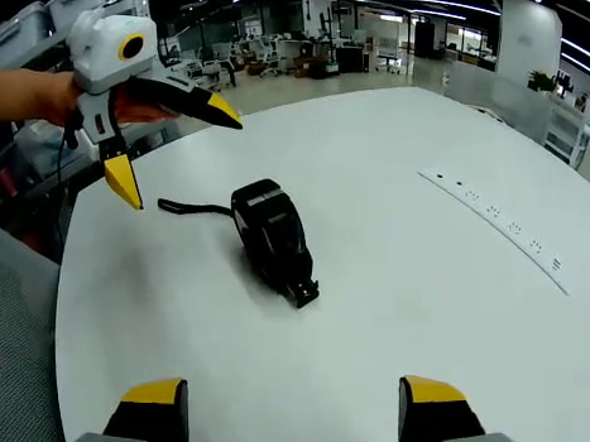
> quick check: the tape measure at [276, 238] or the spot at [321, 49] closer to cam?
Depth-wise, of the tape measure at [276, 238] and the spot at [321, 49], the nearer is the tape measure at [276, 238].
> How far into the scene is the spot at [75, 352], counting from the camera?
The camera is separated from the spot at [75, 352] by 19.7cm.
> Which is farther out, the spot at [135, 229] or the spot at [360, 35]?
Comparing how far the spot at [135, 229] and the spot at [360, 35] are from the camera, the farther is the spot at [360, 35].
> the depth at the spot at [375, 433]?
The spot at [375, 433] sits 14.3cm from the camera.
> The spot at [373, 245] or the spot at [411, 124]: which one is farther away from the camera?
In this photo, of the spot at [373, 245] and the spot at [411, 124], the more distant one is the spot at [411, 124].
